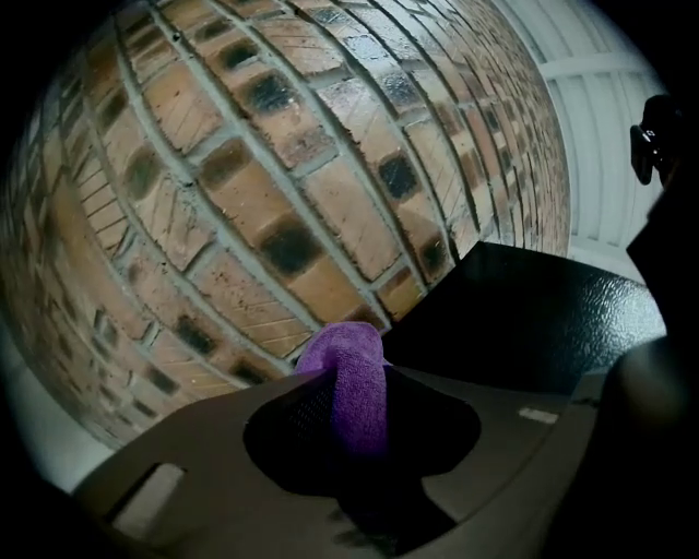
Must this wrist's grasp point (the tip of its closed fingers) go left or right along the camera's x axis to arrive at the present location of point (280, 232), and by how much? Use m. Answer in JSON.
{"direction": "left", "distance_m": 0.067}

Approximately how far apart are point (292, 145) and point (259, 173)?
33 millimetres

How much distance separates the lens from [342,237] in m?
0.141

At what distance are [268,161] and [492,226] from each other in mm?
310

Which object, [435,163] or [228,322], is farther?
[435,163]

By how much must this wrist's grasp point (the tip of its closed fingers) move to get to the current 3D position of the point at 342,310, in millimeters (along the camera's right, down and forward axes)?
(-20, -23, 53)

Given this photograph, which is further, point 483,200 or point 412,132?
point 483,200

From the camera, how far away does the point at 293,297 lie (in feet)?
0.464

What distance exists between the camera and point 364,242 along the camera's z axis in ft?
0.490

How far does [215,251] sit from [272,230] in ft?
0.163

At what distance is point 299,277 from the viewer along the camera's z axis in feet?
0.454

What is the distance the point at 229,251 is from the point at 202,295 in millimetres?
48

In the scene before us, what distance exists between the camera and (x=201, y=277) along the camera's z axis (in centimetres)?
10.8

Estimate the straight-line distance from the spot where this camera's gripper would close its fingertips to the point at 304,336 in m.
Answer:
0.075

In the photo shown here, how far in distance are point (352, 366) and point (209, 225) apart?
0.482 feet

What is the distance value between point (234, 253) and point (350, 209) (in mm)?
103

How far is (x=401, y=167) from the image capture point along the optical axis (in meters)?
0.138

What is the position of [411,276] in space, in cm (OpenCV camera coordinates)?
(6.5, -0.4, 18.1)

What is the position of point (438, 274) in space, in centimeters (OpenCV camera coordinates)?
(10.8, -0.7, 19.7)

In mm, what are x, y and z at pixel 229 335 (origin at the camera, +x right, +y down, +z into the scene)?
(-118, 53, 130)

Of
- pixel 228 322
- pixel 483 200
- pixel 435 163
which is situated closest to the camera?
pixel 228 322

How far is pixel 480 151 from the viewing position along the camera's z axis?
0.537ft

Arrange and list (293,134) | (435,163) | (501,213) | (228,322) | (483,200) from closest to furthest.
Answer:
(293,134)
(228,322)
(435,163)
(483,200)
(501,213)

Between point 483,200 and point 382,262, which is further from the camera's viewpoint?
point 483,200

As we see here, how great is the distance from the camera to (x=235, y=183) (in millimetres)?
98

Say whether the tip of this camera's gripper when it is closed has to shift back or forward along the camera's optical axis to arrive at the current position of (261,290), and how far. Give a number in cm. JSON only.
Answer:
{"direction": "forward", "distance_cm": 2.0}

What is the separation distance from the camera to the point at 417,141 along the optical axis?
0.134 metres
